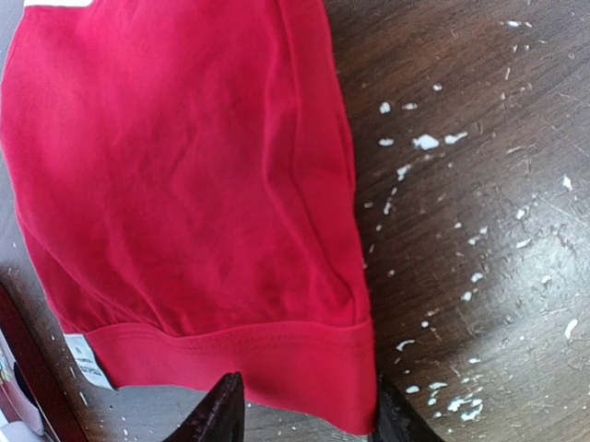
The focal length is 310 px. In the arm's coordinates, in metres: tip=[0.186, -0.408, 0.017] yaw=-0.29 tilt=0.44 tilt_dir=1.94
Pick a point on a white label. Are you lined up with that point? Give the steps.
White label: pixel (83, 354)
Spot straight below the gripper: (307, 385)
Error right in the image ~ -0.122 m
Error up in the image ~ -0.015 m (as if seen from straight overhead; perspective puts the point's pixel above the landing spot)
Image right, in the arm's axes = (cos(yaw), sin(yaw)) = (cos(-0.29), sin(-0.29)) = (0.958, -0.286)
Image up, in the arm's axes = (-sin(yaw), cos(yaw)) = (0.286, 0.958)
Move = error right * image right + error up * image up = -0.122 * (0.958, -0.286) + (-0.015) * (0.286, 0.958) = (-0.121, 0.021) m
Target = tip + move = (0.186, -0.408) + (-0.121, 0.021) = (0.065, -0.387) m
Length of the move = sqrt((-0.121)**2 + 0.021**2) = 0.123 m
Lined up (within 0.02 m)? 0.123 >= 0.02, so no
